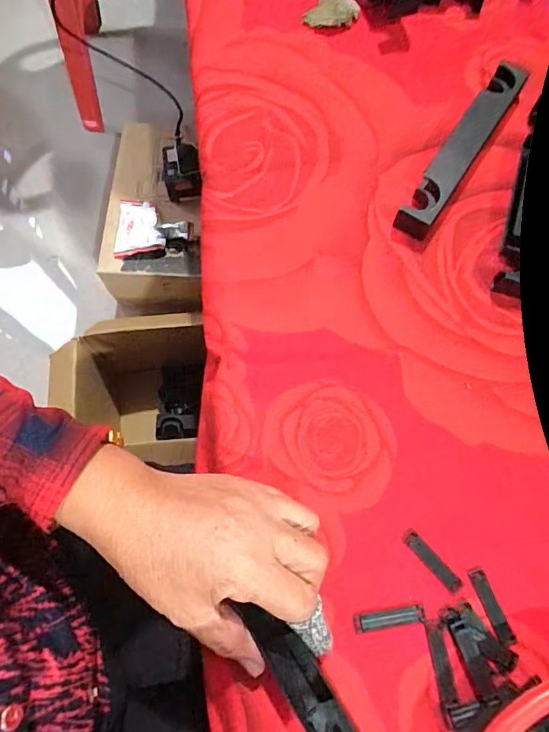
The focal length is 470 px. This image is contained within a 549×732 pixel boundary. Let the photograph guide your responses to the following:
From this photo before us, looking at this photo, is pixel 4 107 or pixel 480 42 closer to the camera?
pixel 480 42

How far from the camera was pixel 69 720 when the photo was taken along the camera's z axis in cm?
28.1

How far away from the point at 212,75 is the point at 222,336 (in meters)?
0.295

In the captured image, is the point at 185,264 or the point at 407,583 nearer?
the point at 407,583

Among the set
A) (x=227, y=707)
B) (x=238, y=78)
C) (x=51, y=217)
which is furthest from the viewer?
(x=51, y=217)

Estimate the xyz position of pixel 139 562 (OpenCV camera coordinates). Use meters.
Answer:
(-0.072, 0.105, 0.250)

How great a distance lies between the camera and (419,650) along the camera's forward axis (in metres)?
0.292

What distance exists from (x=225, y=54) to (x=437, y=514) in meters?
0.496

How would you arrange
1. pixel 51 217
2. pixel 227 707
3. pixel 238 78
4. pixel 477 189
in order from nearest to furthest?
1. pixel 227 707
2. pixel 477 189
3. pixel 238 78
4. pixel 51 217

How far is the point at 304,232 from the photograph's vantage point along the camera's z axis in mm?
412

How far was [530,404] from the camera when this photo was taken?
352mm

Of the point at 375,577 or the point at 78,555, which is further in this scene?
the point at 78,555

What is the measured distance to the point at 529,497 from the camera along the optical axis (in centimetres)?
32.4

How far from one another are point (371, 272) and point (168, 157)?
0.556m

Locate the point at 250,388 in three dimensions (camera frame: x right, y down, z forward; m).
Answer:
(-0.018, 0.017, 0.353)

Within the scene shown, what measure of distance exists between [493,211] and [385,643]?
14.13 inches

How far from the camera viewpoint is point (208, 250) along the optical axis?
0.415 meters

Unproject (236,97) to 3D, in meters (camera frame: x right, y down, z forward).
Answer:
(-0.038, -0.271, 0.470)

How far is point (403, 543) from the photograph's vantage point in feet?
1.033

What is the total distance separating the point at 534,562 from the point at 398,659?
111 millimetres

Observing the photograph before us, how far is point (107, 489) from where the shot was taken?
0.261 m

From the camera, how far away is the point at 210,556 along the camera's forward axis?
24.7cm

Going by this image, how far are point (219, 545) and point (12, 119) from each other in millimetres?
1526
